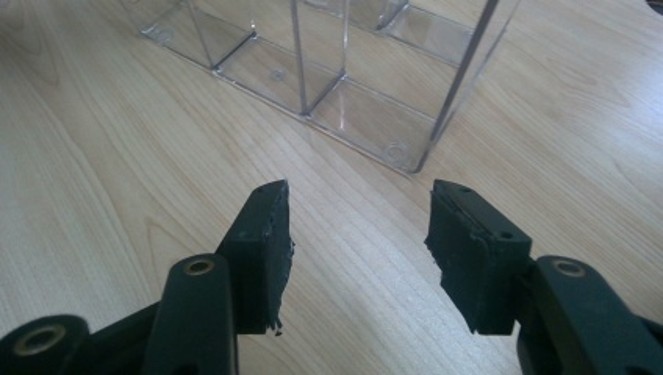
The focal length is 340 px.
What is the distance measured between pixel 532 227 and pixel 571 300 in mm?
147

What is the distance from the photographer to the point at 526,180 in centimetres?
20.1

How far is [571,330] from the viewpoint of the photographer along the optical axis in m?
0.053

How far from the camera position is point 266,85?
0.781 feet

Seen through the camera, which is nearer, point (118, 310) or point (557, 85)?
point (118, 310)

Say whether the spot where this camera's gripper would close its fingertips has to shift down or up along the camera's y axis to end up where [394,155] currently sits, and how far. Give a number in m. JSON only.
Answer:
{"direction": "up", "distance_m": 0.026}

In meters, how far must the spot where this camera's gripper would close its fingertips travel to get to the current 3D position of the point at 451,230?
0.034

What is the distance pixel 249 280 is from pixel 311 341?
0.105 meters

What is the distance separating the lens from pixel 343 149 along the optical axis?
213 mm

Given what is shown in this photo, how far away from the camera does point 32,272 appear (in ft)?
0.587

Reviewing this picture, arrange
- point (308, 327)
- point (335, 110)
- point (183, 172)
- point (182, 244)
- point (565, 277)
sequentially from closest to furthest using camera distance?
point (565, 277), point (308, 327), point (182, 244), point (183, 172), point (335, 110)

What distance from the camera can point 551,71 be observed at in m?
0.243

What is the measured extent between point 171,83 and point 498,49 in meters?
0.241

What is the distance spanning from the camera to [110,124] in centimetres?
22.4

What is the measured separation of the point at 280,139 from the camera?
216mm

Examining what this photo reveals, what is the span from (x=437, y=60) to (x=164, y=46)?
0.675 feet

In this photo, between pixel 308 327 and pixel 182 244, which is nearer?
pixel 308 327

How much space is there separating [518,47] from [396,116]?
0.118 meters

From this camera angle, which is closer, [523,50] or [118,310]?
[118,310]

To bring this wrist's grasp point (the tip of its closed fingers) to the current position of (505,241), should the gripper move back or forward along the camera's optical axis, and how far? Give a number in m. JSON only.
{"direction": "back", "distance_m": 0.042}

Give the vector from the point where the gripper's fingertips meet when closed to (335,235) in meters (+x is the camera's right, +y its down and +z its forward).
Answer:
(-0.006, 0.020, 0.074)

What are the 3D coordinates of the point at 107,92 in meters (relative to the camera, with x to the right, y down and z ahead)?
(-0.157, -0.066, 0.237)

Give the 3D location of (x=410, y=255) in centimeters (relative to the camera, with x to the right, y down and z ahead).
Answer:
(4.2, 3.7, 18.1)

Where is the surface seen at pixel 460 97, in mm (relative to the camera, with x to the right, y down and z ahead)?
(88, -61, 231)

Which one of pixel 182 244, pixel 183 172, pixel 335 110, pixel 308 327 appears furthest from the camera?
pixel 335 110

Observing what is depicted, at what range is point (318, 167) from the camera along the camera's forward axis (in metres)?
0.206

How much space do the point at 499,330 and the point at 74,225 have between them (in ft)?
0.710
